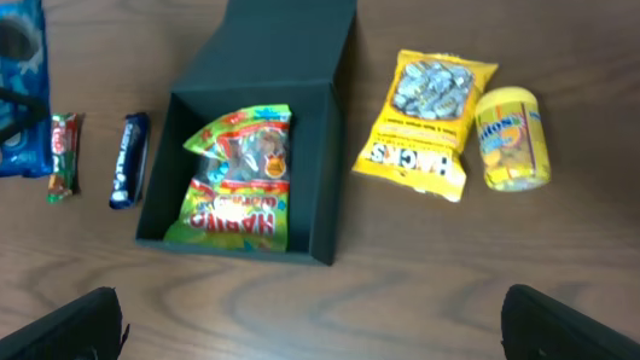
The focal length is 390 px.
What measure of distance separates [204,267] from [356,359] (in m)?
0.200

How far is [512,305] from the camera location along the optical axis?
9.4 cm

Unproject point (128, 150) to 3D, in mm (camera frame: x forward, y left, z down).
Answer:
(512, 255, -40)

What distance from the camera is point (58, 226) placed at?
0.532 meters

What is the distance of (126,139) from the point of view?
0.517 m

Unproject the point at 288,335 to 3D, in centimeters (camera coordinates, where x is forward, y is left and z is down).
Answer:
(41.3, 3.4, 16.3)

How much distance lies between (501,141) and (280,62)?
25.1 cm

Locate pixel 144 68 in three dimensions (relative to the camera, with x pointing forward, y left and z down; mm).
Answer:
(588, 270, -172)

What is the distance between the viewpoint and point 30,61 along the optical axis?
0.368m

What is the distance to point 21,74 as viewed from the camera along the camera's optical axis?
1.191ft

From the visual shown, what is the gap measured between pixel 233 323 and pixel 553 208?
351 millimetres

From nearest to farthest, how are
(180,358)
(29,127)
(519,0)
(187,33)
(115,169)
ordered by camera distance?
(29,127)
(180,358)
(519,0)
(115,169)
(187,33)

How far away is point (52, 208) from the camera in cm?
54.5

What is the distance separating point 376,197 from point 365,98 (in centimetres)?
12.6

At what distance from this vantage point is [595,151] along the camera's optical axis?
39.7 centimetres

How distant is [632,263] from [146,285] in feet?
1.660

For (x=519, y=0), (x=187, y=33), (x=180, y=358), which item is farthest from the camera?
(x=187, y=33)

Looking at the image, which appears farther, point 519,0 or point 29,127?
point 519,0

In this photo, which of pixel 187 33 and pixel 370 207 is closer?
pixel 370 207

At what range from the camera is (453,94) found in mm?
423

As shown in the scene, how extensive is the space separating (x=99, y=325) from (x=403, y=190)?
374 mm

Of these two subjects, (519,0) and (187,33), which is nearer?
(519,0)

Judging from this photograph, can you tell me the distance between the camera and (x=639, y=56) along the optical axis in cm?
41.6
